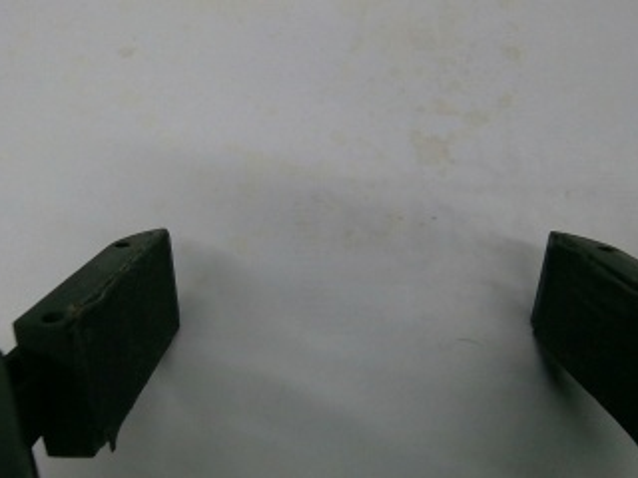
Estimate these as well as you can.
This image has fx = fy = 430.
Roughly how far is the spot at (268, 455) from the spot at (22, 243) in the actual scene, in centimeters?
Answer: 9.3 cm
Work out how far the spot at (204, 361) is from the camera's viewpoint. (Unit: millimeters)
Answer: 116 mm
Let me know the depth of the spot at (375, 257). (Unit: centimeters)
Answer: 12.6 cm
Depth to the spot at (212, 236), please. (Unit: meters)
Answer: 0.128 m
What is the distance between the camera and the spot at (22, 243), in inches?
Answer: 5.0 in
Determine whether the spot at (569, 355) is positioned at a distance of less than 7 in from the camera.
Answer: yes
